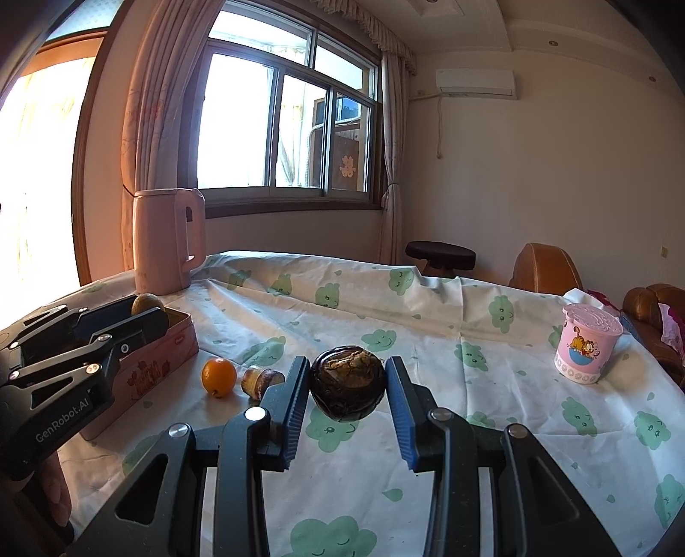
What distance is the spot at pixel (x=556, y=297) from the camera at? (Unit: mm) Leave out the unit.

363

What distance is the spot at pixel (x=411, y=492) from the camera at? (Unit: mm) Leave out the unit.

141

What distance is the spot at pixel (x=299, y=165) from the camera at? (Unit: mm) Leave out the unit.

1660

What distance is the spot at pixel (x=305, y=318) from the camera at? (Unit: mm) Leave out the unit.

391

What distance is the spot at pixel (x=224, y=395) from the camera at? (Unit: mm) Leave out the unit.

223

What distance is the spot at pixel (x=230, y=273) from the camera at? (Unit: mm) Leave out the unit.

491

